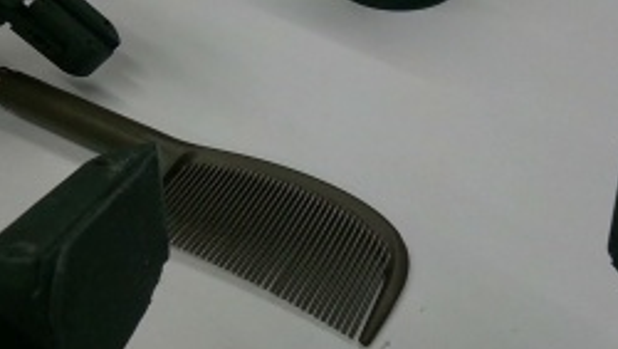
How much distance separates the camera from the spot at [58, 35] (mm)?
251 millimetres

How much distance separates the camera from the spot at [495, 159] (mm)?
233 millimetres

How much distance separates the camera from the spot at [391, 258] (mm)?
198 millimetres

How much distance separates the camera from the spot at [280, 124] (mm)?
257 millimetres

